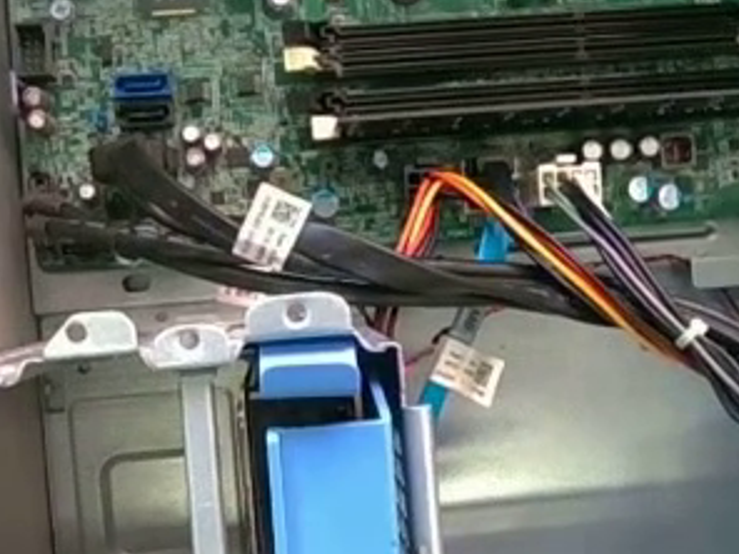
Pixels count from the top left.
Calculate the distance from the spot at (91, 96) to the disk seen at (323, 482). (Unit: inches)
Estimated: 7.1 in.
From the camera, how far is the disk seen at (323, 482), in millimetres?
About 166 mm from the camera.
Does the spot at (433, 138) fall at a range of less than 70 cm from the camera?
Yes.
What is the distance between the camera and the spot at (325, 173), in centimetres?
The spot at (325, 173) sits about 30.7 cm away.
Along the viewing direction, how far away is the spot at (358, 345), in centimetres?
It's 17.0 cm away.
